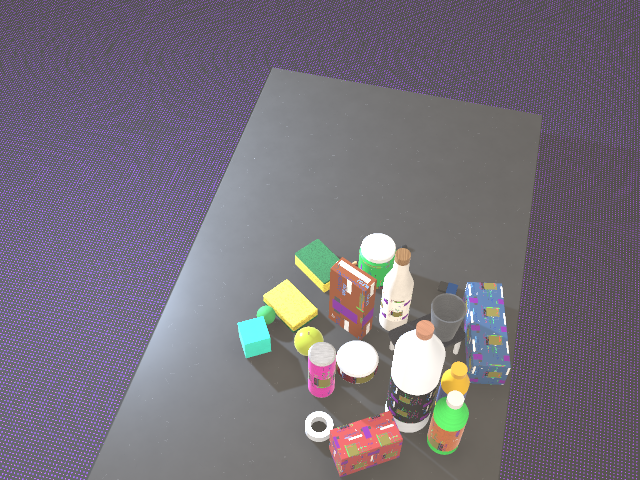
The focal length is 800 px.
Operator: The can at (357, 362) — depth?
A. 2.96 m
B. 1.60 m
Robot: B
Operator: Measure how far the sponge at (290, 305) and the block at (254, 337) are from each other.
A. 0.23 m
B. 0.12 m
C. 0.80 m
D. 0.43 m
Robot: B
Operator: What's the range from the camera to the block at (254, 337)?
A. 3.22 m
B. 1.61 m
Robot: B
